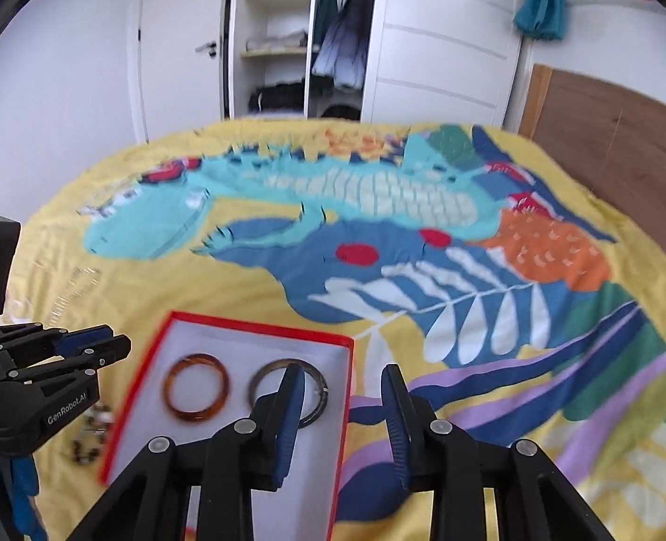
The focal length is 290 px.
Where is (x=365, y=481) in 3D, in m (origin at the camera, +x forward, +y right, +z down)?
(0.194, 0.026, 0.174)

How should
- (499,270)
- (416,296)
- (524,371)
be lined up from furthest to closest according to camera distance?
(499,270)
(416,296)
(524,371)

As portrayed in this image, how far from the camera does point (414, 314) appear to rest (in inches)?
12.76

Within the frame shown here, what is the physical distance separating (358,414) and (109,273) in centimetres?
43.0

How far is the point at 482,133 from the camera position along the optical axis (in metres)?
0.75

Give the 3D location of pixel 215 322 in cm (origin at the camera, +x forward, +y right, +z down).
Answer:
(28.4, -12.4, 5.3)

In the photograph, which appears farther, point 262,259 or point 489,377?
point 262,259

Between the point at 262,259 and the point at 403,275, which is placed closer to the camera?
the point at 403,275

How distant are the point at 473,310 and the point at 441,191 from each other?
354mm

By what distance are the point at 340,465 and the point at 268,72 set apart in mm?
1936

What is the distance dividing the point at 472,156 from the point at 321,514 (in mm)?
854

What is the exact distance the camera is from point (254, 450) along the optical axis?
64mm

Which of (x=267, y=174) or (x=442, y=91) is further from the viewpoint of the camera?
(x=442, y=91)

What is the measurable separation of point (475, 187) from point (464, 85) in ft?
3.10

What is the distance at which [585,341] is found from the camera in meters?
0.26

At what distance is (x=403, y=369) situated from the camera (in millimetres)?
274

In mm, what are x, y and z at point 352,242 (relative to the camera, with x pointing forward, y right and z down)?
(438, 29, -43)

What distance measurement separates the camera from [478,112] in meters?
1.19

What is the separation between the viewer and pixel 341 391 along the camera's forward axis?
25.0 cm

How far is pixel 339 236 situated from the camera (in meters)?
0.45

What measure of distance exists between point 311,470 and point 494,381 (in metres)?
0.20

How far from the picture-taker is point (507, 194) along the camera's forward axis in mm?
539

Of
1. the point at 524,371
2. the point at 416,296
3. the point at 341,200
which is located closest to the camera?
the point at 524,371
